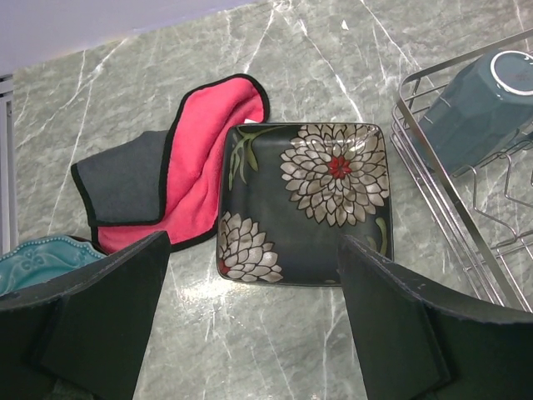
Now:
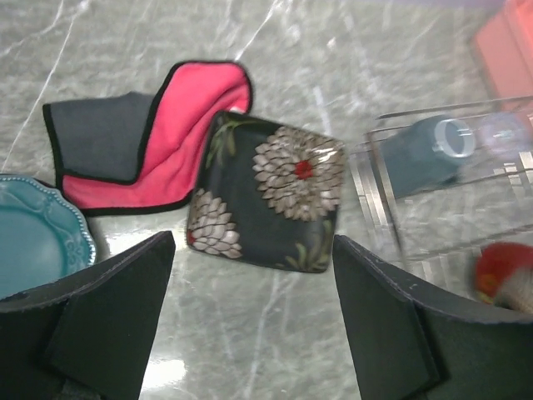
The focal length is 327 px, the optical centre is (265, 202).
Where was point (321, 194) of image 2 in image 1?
[366, 189]
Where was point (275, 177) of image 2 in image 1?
[308, 183]
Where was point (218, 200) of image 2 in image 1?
[248, 221]
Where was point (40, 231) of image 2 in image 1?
hidden
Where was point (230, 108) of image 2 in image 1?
[243, 122]
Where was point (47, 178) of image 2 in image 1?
[85, 234]
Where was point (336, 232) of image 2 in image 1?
[395, 230]
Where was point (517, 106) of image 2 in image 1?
out of view
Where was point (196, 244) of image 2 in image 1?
[230, 273]
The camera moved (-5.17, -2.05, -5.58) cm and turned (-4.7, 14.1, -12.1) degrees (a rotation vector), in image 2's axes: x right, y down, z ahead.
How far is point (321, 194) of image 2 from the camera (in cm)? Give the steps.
Match in image 1: (366, 189)
Lens distortion: small
With the camera's turn undone = (366, 189) rotated by (4.7, -14.1, 12.1) degrees = (286, 176)
Shift in x = 286 - 321 = -35 px
Pixels from centre = 286 - 265 = 21 px
Depth = (focal length × move right - pixels from centre × move ahead) / shift = (327 × (-5.17) - 21 × (-5.58)) / (-35) = (-1690.59 - (-117.18)) / (-35) = -1573.41 / (-35) = 45.0 cm
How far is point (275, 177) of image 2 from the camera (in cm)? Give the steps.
Match in image 1: (308, 183)
Lens distortion: small
With the camera's turn undone = (308, 183) rotated by (4.7, -14.1, 12.1) degrees = (234, 157)
Shift in x = 234 - 275 = -41 px
Pixels from centre = 234 - 265 = -31 px
Depth = (focal length × move right - pixels from centre × move ahead) / shift = (327 × (-5.17) - (-31) × (-5.58)) / (-41) = (-1690.59 - 172.98) / (-41) = -1863.57 / (-41) = 45.5 cm
